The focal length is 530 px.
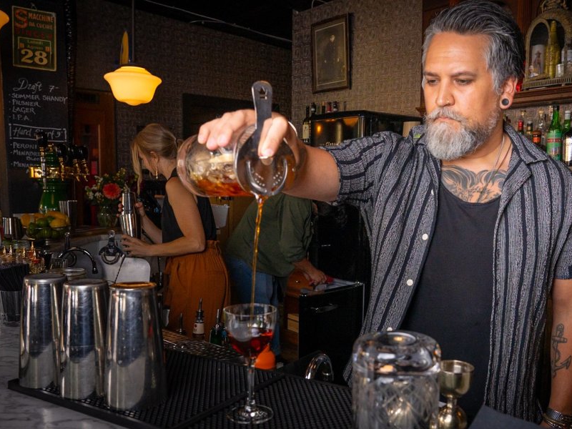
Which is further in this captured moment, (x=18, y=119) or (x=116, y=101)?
(x=116, y=101)

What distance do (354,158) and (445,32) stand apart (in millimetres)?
389

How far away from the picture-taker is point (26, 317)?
1123 millimetres

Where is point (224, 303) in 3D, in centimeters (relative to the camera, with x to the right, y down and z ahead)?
(-34, 50, 305)

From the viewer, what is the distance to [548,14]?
311 centimetres

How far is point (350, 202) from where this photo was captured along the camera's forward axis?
4.92ft

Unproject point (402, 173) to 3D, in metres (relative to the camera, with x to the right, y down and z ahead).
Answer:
(0.32, -0.11, 1.44)

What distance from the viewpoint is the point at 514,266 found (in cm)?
131

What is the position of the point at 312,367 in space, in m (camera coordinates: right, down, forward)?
(0.06, 0.35, 1.24)

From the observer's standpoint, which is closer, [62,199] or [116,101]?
[62,199]

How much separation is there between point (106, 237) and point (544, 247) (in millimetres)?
2853

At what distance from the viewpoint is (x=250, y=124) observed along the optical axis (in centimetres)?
96

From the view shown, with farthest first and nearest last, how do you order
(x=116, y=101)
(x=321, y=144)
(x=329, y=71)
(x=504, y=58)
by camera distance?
(x=116, y=101) > (x=329, y=71) > (x=321, y=144) > (x=504, y=58)

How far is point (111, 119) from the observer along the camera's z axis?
7045 mm

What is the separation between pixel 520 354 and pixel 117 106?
665 centimetres

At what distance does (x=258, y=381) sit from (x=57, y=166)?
9.88ft

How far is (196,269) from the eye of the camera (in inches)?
117

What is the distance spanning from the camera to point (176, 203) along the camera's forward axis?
2850mm

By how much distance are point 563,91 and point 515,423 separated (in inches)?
109

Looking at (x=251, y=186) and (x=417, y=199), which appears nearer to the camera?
(x=251, y=186)

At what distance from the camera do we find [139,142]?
9.91 ft

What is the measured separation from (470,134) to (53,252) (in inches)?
75.9

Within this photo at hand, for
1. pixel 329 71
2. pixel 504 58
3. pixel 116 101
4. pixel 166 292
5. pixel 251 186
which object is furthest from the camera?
pixel 116 101
